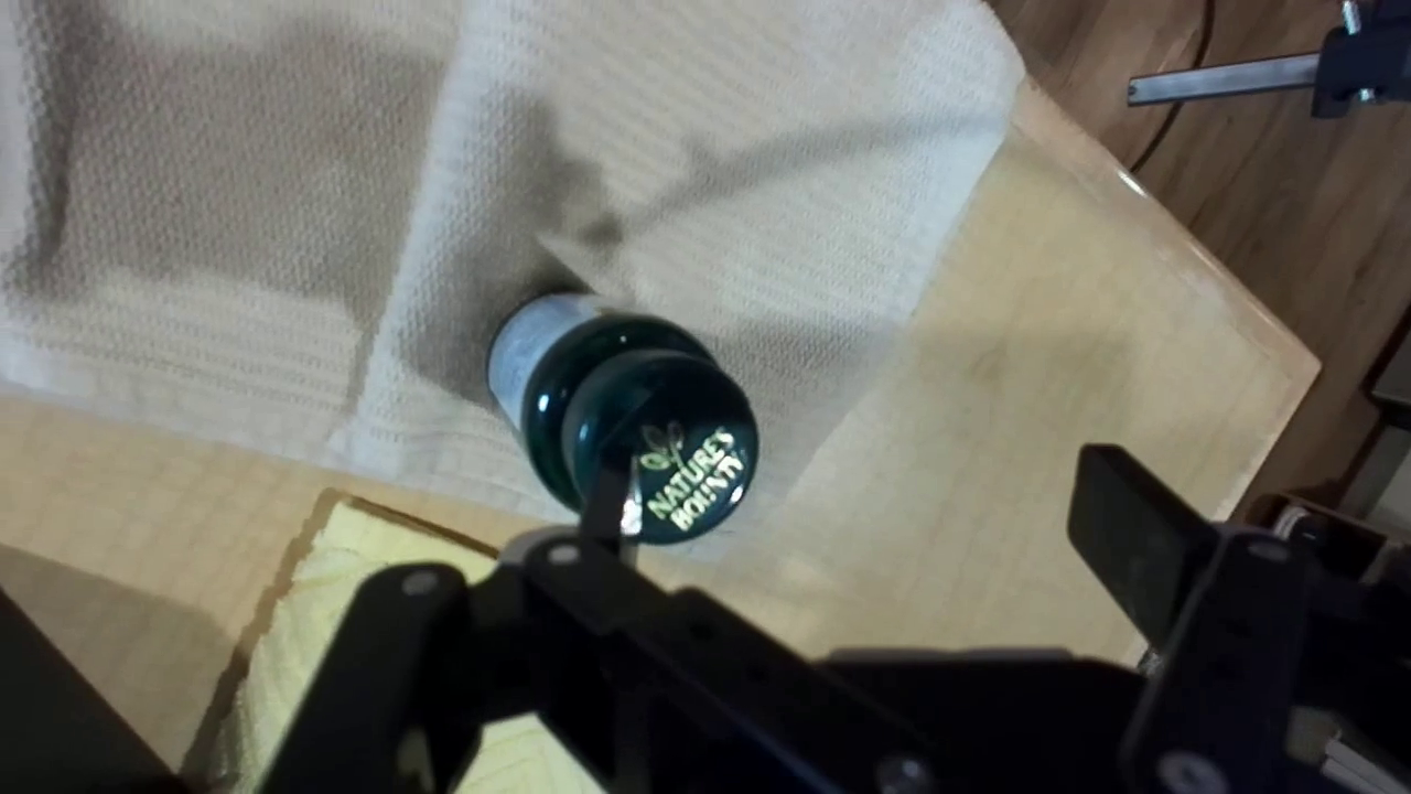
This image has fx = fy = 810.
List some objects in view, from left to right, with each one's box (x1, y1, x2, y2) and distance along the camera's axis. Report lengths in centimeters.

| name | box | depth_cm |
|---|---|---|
| white cloth towel | [0, 0, 1023, 519] | 22.0 |
| yellow sponge cloth | [212, 500, 599, 793] | 24.5 |
| green supplement bottle | [488, 293, 758, 545] | 18.8 |

